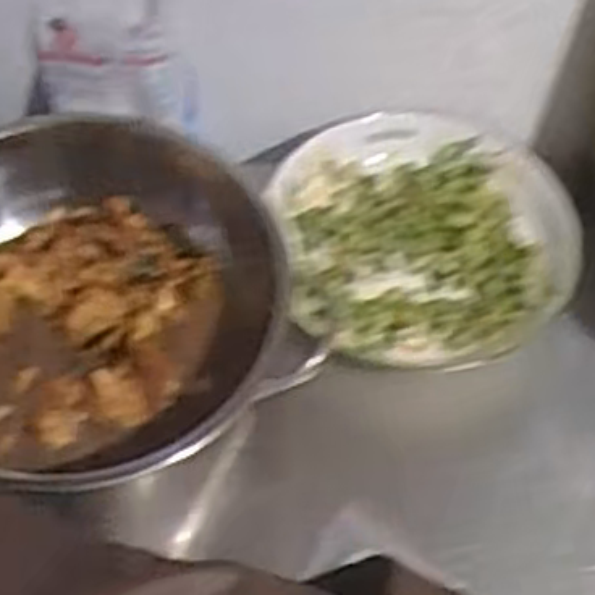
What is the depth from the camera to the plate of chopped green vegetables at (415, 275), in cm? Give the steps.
Edges: (281, 231), (581, 231)
Physical size across the line of sight ≈ 19.5 cm
Size in pixels = 581 - 281 = 300 px
Focal length ≈ 1130 px
Depth = focal length × physical size / size in pixels = 1130 × 19.5 / 300 = 73.5 cm
